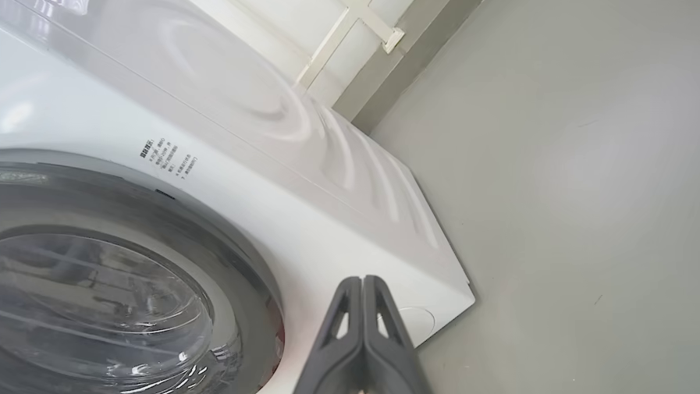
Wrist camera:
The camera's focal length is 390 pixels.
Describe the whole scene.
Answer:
A white front-loading washing machine with a round, dark-rimmed glass door fills the left side of a tilted view. A plain grey surface takes up the right side, and a pale pipe or rail is visible near the top. The dark grey jaws of a gripper reach in from the bottom edge.
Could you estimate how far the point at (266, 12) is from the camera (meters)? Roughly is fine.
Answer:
Close to 1.28 metres.
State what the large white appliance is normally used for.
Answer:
It is normally used for washing clothes and other laundry.
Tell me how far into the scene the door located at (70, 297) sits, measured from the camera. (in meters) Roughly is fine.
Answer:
It's 0.51 metres away.
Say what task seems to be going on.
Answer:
The gripper is positioned close to the front of a washing machine, possibly to operate it or handle laundry, but the exact task isn't clear.
